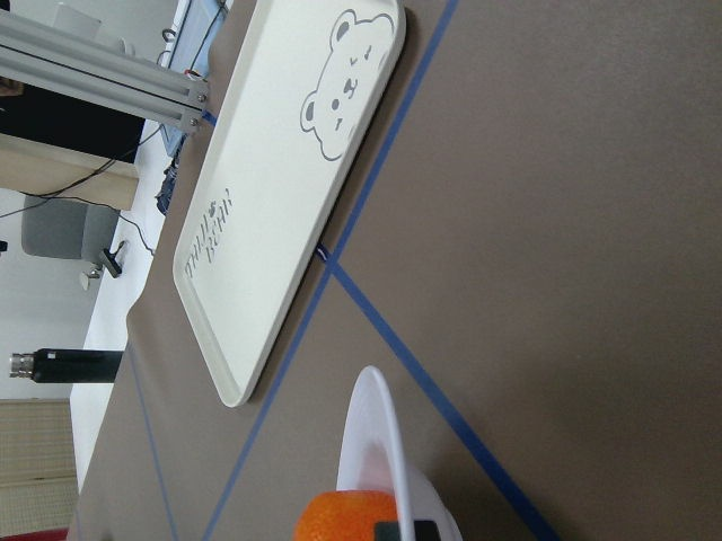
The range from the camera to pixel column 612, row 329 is nine inches.
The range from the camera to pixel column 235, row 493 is nineteen inches.
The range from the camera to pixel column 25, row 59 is twenty-one inches.
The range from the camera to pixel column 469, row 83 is twelve inches.
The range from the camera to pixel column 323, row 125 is seventeen inches.
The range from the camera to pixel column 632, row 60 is nine inches.
